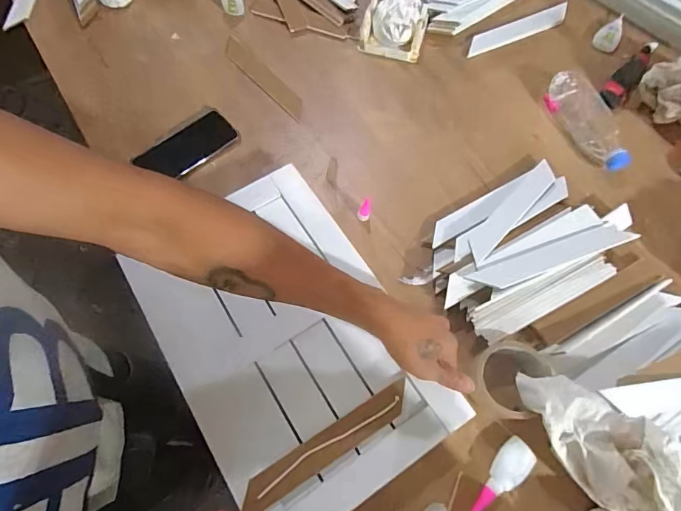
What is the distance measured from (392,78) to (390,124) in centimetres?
10.5

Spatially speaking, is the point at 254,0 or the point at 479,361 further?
the point at 254,0

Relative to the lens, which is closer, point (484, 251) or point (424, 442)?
point (424, 442)

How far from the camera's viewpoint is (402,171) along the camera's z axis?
26.46 inches

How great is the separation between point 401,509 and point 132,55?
85.4 centimetres

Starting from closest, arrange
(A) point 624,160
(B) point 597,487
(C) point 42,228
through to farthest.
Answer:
1. (C) point 42,228
2. (B) point 597,487
3. (A) point 624,160

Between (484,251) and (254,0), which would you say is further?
(254,0)

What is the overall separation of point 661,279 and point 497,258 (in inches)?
8.88

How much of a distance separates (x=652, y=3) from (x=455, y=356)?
30.36 inches

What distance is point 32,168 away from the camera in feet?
0.812

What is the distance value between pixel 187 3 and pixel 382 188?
0.571 metres

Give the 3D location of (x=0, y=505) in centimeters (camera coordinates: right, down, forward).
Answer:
(-19.0, 14.0, 23.2)

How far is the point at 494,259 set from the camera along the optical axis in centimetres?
56.2

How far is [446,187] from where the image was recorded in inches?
25.88

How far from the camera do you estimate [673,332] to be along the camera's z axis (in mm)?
544

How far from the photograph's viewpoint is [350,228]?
635 mm

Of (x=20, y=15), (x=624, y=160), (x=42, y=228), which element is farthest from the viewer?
(x=20, y=15)

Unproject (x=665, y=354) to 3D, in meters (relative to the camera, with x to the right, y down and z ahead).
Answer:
(0.410, 0.125, 0.526)

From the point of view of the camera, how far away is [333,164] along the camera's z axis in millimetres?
678

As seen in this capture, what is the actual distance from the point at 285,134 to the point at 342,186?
14.0 cm

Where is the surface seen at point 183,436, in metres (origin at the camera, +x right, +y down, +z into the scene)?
(-0.230, 0.264, 0.607)

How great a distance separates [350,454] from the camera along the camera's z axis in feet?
1.545

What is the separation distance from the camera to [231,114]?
0.709 metres
